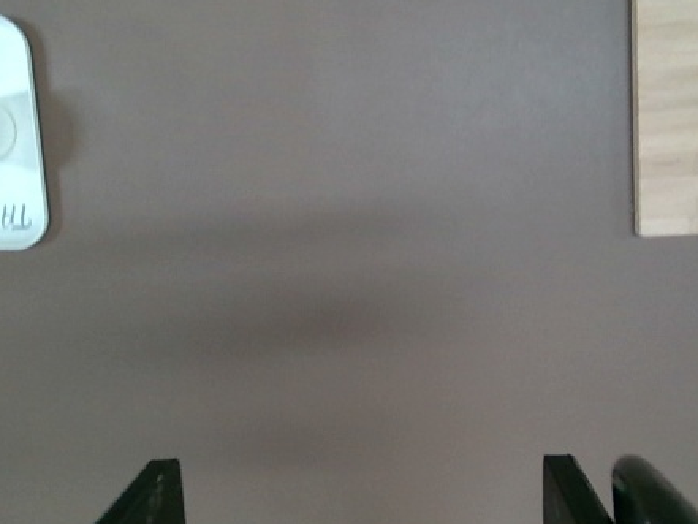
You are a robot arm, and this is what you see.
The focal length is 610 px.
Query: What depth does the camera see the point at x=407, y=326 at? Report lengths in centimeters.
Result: Roughly 60.1 centimeters.
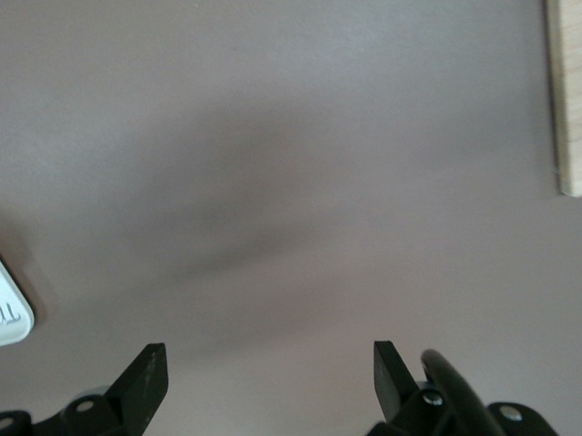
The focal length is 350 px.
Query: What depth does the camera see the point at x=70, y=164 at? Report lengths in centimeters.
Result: Roughly 33.4 centimeters.
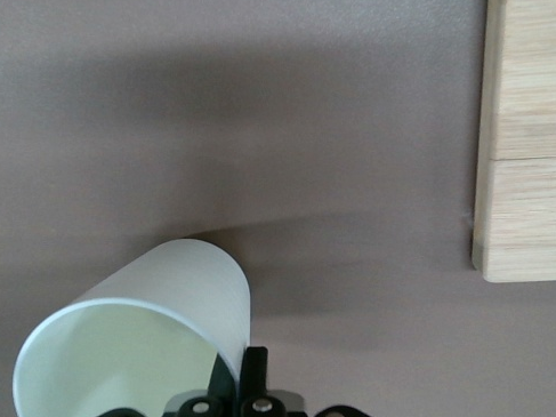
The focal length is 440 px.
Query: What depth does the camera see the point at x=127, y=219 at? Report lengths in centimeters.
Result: Roughly 20.7 centimeters.
